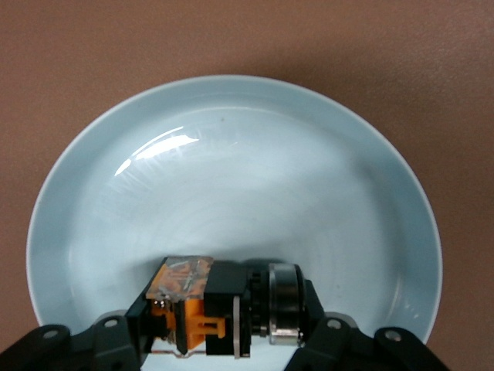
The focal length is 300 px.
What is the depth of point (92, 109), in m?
0.137
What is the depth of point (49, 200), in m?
0.131
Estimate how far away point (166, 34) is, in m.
0.129
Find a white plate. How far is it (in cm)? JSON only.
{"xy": [239, 168], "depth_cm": 13.3}
